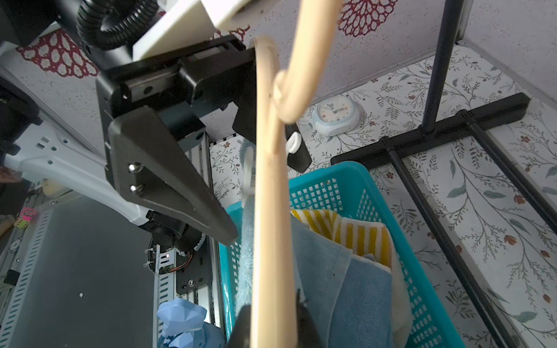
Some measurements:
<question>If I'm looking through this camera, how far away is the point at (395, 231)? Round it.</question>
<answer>Roughly 38 centimeters.</answer>
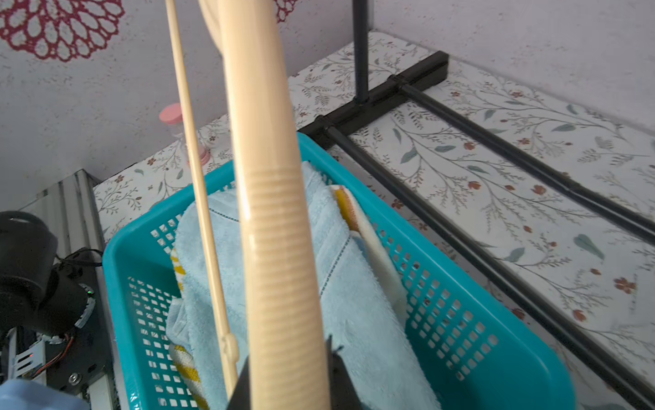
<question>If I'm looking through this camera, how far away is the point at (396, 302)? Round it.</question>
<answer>Roughly 29 centimeters.</answer>
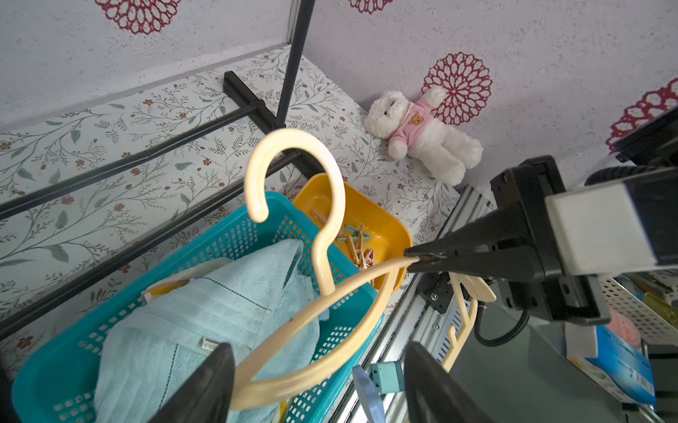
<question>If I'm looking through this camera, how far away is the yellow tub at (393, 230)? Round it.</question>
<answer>Roughly 54 centimeters.</answer>
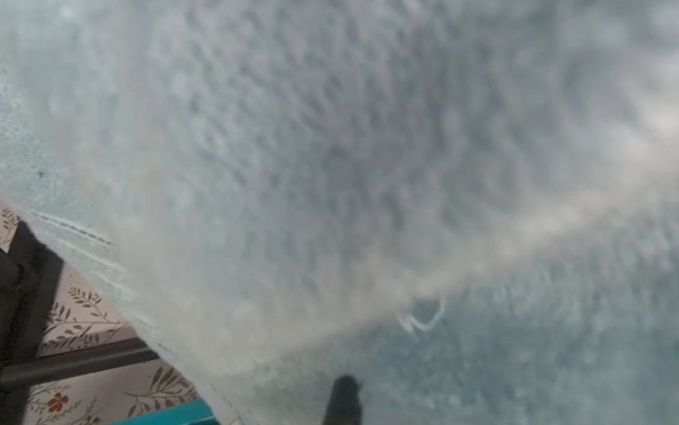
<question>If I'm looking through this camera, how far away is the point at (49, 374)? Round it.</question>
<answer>Roughly 40 centimeters.</answer>
